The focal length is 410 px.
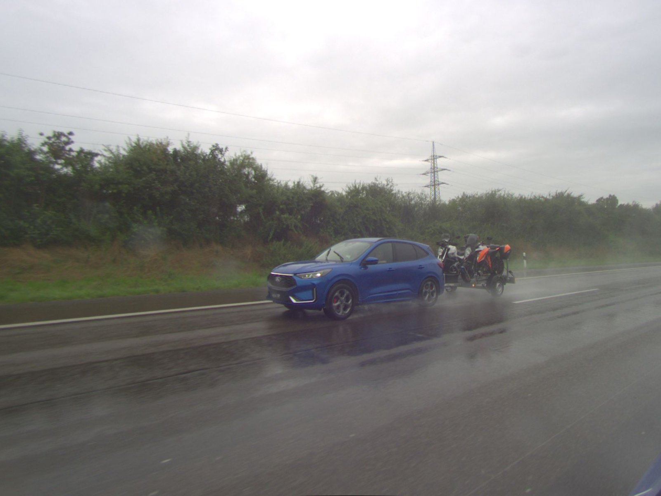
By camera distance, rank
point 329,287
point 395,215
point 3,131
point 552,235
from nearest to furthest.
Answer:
1. point 329,287
2. point 3,131
3. point 395,215
4. point 552,235

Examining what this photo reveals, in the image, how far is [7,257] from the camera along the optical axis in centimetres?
1358

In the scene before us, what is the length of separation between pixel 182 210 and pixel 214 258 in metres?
2.57

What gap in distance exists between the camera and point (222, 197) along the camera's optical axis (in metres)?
19.4

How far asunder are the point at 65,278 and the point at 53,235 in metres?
2.21

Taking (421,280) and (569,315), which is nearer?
(569,315)

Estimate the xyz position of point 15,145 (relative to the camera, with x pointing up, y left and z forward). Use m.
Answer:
(3.48, 11.08, 14.99)

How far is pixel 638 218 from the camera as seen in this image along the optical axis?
54572mm

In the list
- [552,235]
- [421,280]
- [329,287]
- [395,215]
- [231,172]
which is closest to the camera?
[329,287]

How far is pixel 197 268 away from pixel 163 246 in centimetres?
190

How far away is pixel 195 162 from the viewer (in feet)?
63.2

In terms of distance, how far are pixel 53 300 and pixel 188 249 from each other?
7370 millimetres

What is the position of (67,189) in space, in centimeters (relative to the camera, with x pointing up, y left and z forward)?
(220, 1019, 1646)

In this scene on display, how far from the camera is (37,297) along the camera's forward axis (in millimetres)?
10995

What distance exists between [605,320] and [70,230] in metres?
17.0

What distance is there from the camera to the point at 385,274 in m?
8.75

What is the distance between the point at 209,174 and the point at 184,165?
1.19 m

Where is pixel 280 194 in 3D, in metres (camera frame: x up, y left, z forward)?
(2.78, 2.66, 22.26)

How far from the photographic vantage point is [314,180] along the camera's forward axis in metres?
23.4

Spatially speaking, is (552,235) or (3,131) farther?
(552,235)

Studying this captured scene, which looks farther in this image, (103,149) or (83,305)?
(103,149)

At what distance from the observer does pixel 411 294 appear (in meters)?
9.24

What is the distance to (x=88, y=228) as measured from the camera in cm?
1574
